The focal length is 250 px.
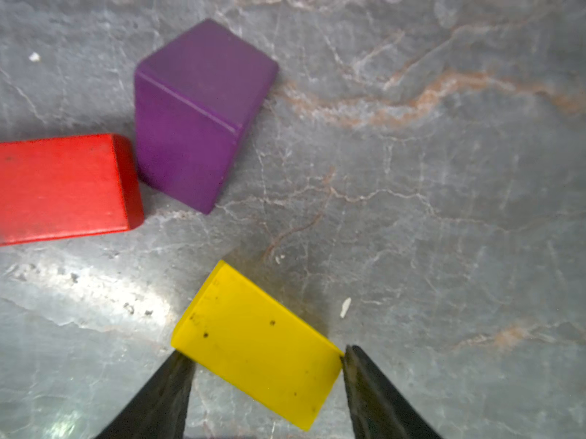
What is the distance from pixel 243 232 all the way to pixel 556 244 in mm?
144

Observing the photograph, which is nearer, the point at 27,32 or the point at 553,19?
the point at 27,32

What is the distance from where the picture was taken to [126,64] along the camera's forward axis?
0.258 ft

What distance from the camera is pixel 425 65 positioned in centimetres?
10.0

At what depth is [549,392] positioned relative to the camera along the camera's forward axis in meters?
0.143

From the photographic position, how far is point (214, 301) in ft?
0.266

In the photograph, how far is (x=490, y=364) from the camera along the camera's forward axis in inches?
5.20

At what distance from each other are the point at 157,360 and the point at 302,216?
83 mm

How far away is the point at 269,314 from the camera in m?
0.087

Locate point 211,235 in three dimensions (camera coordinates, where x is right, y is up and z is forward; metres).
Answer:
(-0.033, -0.006, 0.094)

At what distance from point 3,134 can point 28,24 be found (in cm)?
3.5

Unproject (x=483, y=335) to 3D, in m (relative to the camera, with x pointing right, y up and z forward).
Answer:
(0.090, -0.052, 0.128)

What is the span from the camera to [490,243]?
120mm

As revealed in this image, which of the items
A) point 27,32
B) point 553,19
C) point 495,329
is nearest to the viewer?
point 27,32

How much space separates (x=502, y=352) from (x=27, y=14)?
0.232 m

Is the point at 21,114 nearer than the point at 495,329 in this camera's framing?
Yes

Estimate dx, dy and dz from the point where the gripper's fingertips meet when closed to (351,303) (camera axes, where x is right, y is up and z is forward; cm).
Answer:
(3.5, 1.6, 1.7)

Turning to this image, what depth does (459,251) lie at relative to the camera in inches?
4.62

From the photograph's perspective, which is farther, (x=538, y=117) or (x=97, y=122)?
(x=538, y=117)

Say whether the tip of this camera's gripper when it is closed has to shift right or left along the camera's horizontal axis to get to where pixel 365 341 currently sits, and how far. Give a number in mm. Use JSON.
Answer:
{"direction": "right", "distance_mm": 42}

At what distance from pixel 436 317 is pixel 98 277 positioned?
0.480ft

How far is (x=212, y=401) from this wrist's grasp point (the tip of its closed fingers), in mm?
38

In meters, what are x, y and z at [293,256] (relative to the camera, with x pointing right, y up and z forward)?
(0.000, -0.014, 0.102)

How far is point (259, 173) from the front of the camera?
94mm

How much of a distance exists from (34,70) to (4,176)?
0.036 meters

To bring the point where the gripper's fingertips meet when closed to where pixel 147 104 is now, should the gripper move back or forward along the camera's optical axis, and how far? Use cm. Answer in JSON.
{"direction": "back", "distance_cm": 3.3}

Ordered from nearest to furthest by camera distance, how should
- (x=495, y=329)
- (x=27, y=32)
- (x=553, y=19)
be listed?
(x=27, y=32) < (x=553, y=19) < (x=495, y=329)
